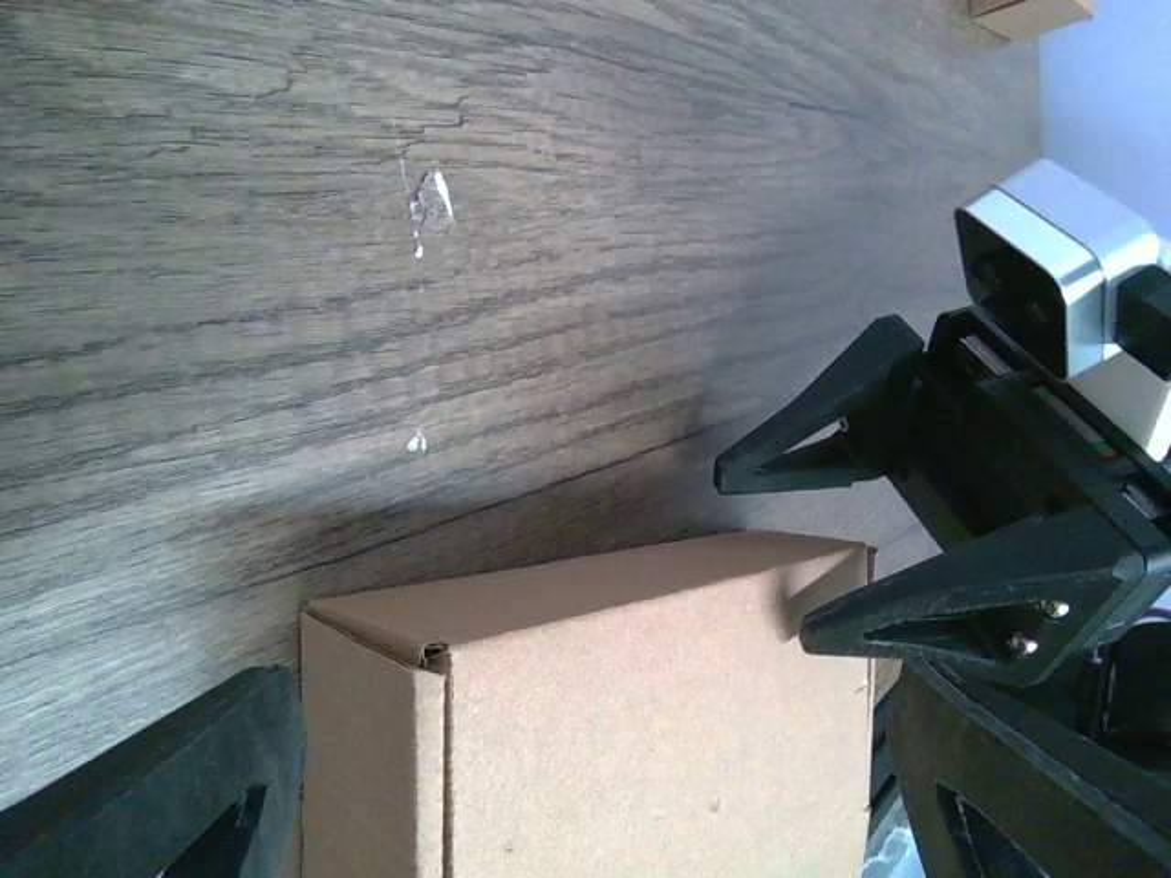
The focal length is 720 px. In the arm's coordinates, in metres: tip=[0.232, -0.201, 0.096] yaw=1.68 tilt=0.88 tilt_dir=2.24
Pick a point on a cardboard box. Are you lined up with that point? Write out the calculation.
Cardboard box: pixel (619, 714)
Where the gripper would land if it went straight down: (409, 639)
Offset right in the image ≈ 0.047 m
Offset up in the image ≈ -0.025 m
Image right, in the arm's axes = (cos(yaw), sin(yaw)) = (cos(1.68), sin(1.68)) = (-0.109, 0.994)
Image up, in the arm's axes = (-sin(yaw), cos(yaw)) = (-0.994, -0.109)
Move = offset right × image right + offset up × image up = 0.047 × (-0.109, 0.994) + (-0.025) × (-0.994, -0.109) = (0.020, 0.049) m
Goal = tip + move = (0.232, -0.201) + (0.020, 0.049) = (0.252, -0.152) m
Distance to move = √(0.020² + 0.049²) = 0.053 m
Lined up (within 0.02 m)? 0.053 ≥ 0.02, so no
